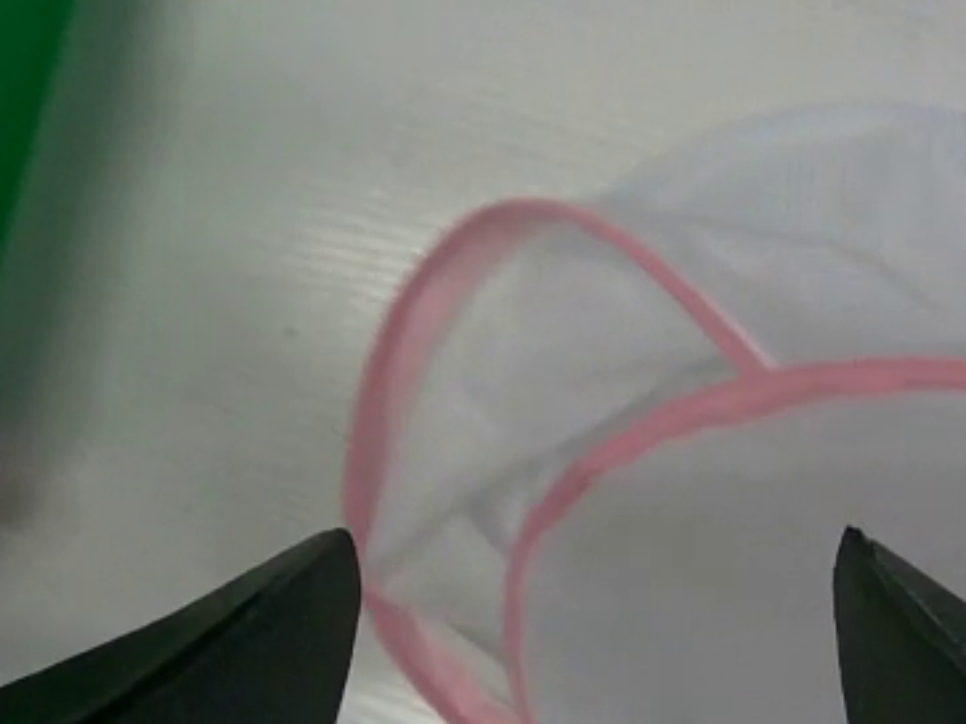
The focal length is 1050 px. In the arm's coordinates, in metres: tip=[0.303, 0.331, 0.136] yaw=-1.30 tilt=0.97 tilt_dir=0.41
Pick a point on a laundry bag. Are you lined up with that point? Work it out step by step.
Laundry bag: at (874, 494)
Where the gripper would land if lowered vertically: (706, 545)
Error right in the picture ≈ 0.043 m
Error up in the picture ≈ 0.013 m
Picture right, in the arm's axes = (cos(yaw), sin(yaw)) = (cos(-1.30), sin(-1.30)) = (0.267, -0.964)
Picture up, in the arm's axes = (-sin(yaw), cos(yaw)) = (0.964, 0.267)
Move = error right × picture right + error up × picture up = 0.043 × (0.267, -0.964) + 0.013 × (0.964, 0.267) = (0.024, -0.038) m
New position = tip + move = (0.303, 0.331) + (0.024, -0.038) = (0.327, 0.293) m
Distance to move = √(0.024² + (-0.038)²) = 0.045 m
Lined up (within 0.02 m)? 0.045 ≥ 0.02, so no
